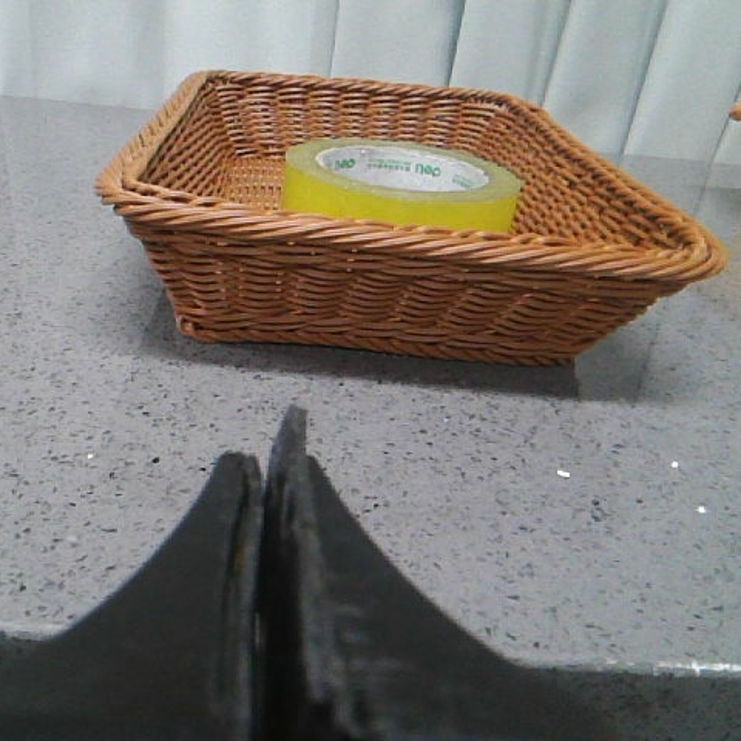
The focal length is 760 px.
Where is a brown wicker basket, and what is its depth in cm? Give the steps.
Pixel: (399, 287)
Endpoints: (101, 197), (719, 242)
Apparent size = √((719 - 101)² + (242 - 197)²) = 620 px
Actual size ≈ 23.2 cm
Distance = focal length × actual size / apparent size = 760 × 23.2 / 620 = 28.4 cm
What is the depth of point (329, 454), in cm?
25.7
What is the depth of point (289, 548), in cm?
9.2
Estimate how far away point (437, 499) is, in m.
0.24
